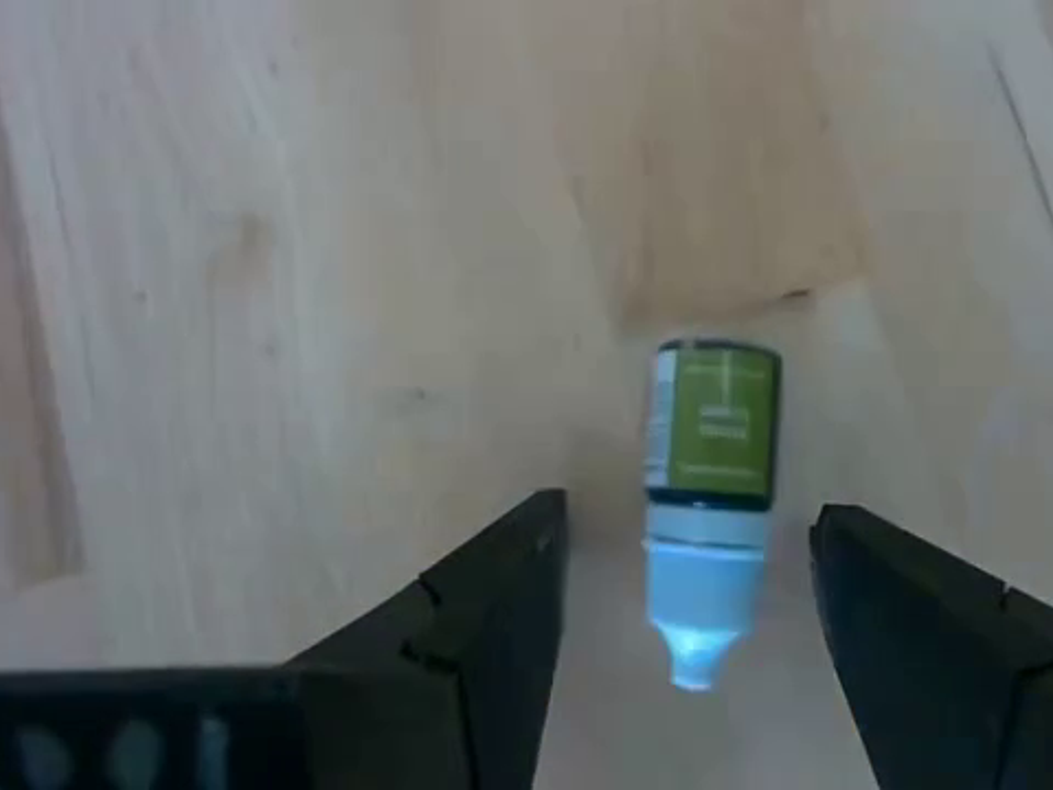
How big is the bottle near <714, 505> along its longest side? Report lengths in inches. 2.0 inches
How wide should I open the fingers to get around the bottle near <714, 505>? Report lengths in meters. 0.018 meters
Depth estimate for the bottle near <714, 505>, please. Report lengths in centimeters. 10.4 centimeters
